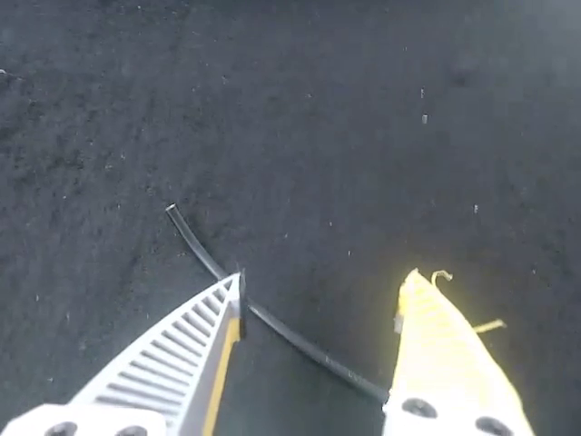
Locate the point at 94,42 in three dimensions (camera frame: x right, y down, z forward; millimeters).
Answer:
(-109, -101, 244)

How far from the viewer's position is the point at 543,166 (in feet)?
0.841

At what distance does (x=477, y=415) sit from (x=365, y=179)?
6.73 inches

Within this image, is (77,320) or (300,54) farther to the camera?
(300,54)

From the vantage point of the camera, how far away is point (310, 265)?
20.5 centimetres

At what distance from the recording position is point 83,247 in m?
0.191

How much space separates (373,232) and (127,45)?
0.179 meters

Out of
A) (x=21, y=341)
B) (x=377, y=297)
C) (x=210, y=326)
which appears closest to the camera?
(x=210, y=326)

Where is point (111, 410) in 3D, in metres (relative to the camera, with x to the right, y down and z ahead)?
(-0.029, 0.034, 0.072)

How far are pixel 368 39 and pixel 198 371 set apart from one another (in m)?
0.258

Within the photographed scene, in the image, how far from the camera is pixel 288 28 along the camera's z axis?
27.4 cm

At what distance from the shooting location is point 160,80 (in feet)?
0.784

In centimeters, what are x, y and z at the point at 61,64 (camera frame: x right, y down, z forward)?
(-12.3, -8.3, 23.3)

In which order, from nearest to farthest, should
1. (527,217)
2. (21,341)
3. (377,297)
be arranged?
(21,341) → (377,297) → (527,217)

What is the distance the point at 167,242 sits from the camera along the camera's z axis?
198mm

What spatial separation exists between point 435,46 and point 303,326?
217mm

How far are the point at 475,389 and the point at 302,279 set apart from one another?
12.7 cm

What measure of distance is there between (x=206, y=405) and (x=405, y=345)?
45 mm

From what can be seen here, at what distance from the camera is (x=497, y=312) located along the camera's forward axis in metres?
0.210

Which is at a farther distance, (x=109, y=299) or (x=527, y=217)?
(x=527, y=217)

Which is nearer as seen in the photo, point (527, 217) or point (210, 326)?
point (210, 326)

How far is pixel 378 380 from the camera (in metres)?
0.187

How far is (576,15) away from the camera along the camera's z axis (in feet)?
1.084
